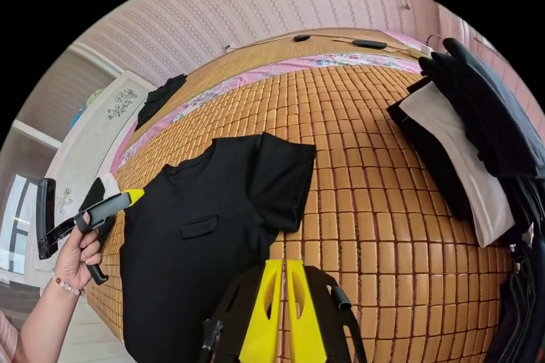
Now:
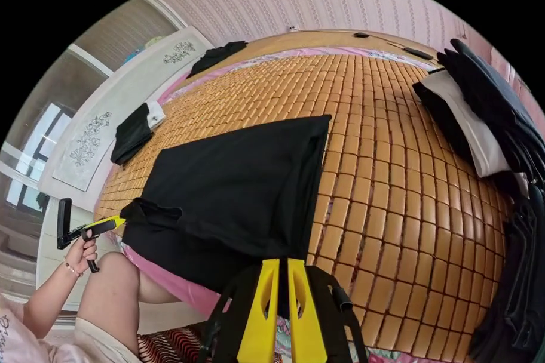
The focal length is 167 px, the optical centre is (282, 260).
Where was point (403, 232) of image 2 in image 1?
[392, 354]
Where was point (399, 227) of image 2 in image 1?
[388, 352]
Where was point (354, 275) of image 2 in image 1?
out of view
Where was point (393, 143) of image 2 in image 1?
[381, 238]
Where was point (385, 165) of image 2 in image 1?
[372, 279]
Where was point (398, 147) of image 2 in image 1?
[388, 242]
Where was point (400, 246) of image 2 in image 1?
out of view
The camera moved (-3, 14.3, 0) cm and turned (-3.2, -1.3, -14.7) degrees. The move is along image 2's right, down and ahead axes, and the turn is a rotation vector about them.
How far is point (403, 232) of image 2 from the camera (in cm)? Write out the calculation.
Match in image 1: (392, 354)
Lens distortion: too large to triangulate
Depth ≈ 13.8 cm
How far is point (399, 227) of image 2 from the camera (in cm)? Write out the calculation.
Match in image 1: (388, 352)
Lens distortion: too large to triangulate
Depth ≈ 14.0 cm
